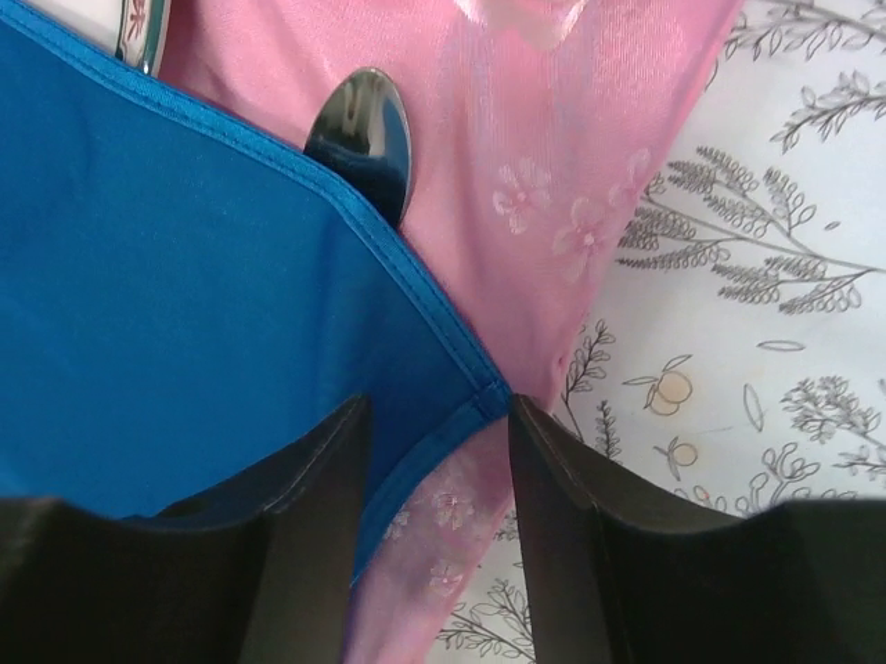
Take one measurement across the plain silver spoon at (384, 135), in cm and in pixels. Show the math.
Actual span ≈ 2.5 cm
Opposite edges: (348, 180), (405, 111)
Span in pixels = sqrt((405 - 348)^2 + (180 - 111)^2) = 89 px
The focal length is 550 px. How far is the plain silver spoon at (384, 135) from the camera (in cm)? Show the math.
Distance from the camera = focal length * actual span / span in pixels = 550 * 2.5 / 89 = 15.4 cm
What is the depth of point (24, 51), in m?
0.17
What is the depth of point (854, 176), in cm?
13.6
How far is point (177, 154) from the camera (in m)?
0.16
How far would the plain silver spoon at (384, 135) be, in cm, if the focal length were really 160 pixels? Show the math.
Distance from the camera = focal length * actual span / span in pixels = 160 * 2.5 / 89 = 4.5 cm
